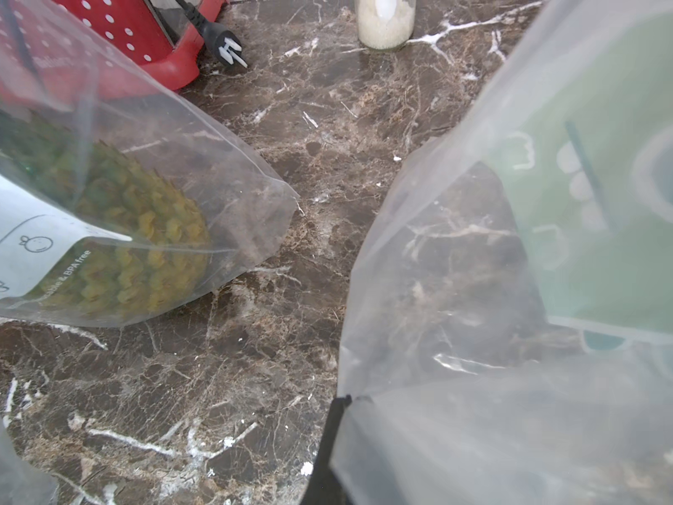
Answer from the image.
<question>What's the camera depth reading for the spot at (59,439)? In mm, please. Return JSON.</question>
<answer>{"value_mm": 246}</answer>
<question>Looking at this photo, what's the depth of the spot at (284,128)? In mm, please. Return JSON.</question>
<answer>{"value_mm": 307}</answer>
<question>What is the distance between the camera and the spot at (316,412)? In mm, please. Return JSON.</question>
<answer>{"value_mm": 216}</answer>
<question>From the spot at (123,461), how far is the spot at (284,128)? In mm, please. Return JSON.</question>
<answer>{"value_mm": 311}</answer>
